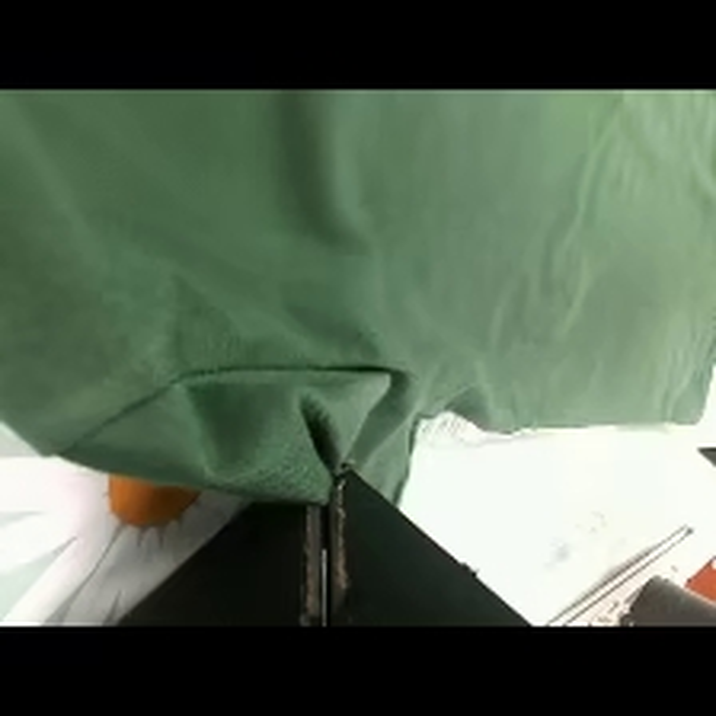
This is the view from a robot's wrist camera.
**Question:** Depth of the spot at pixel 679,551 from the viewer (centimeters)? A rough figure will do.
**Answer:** Estimated at 74 cm.

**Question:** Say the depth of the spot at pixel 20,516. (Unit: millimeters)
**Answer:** 186 mm or so.

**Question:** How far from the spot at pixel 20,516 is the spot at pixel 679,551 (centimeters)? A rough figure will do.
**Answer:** 70 cm or so.

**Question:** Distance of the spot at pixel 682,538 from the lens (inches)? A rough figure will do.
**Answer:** It's about 29 in away.

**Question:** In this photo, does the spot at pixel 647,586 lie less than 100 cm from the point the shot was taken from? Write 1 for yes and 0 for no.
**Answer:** 1

